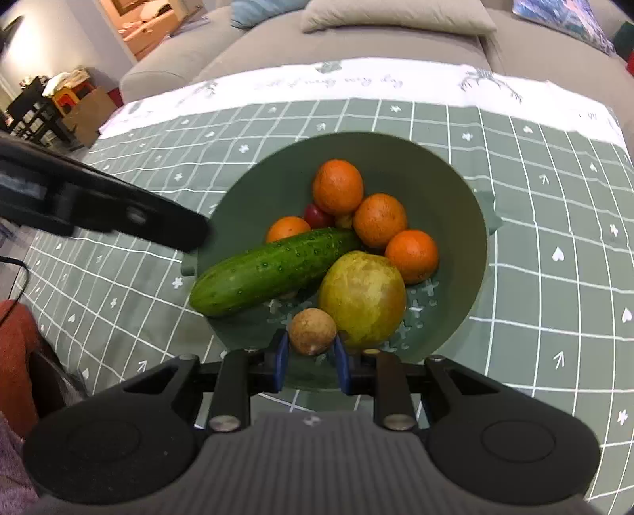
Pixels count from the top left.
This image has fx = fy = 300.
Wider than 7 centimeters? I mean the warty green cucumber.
Nope
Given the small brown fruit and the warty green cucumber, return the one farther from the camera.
The warty green cucumber, I'd say.
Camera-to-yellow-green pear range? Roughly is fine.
Approximately 18 centimeters.
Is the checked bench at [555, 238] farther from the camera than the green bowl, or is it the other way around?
The checked bench is the more distant one.
